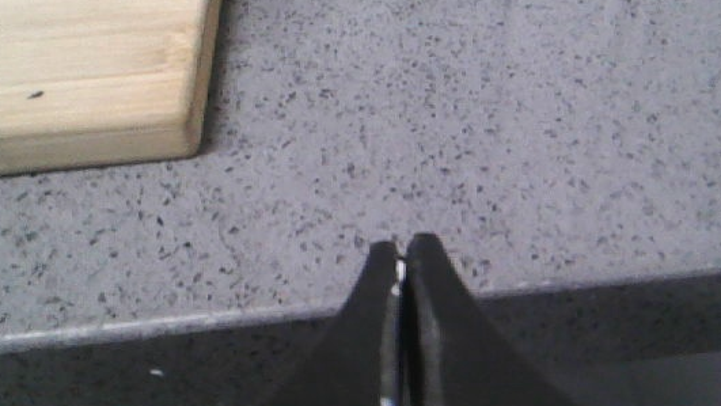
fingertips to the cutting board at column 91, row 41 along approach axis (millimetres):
99
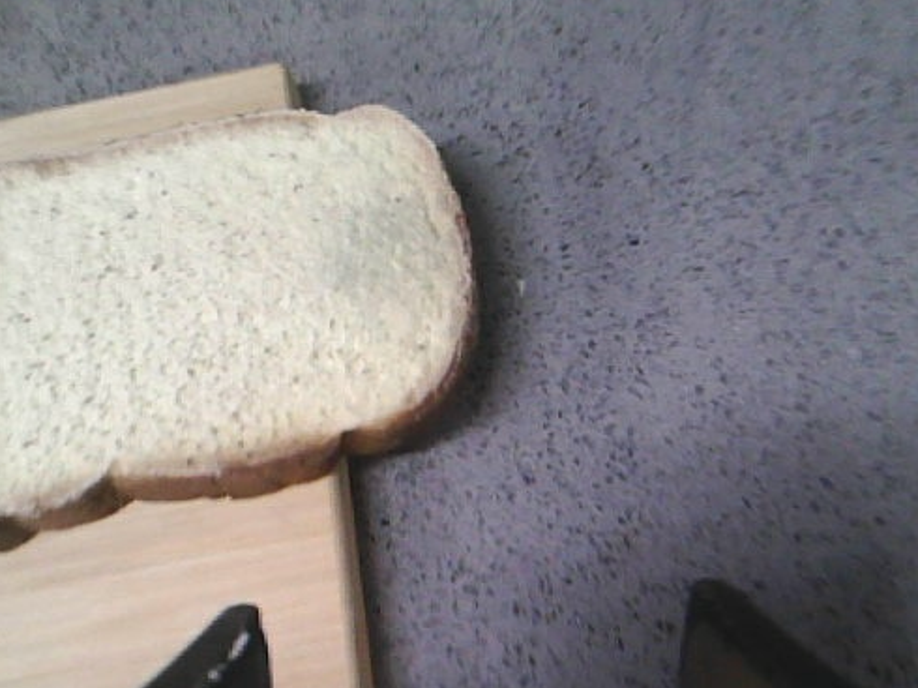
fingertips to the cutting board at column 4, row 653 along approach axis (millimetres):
100
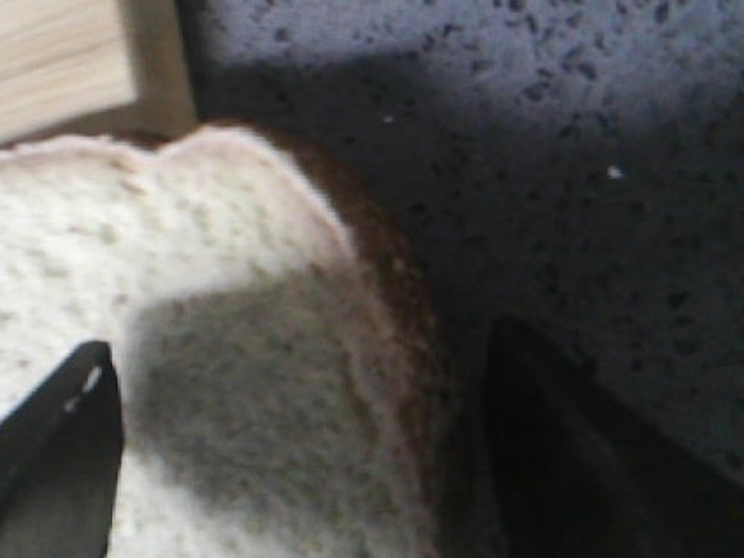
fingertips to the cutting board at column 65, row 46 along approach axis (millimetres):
56
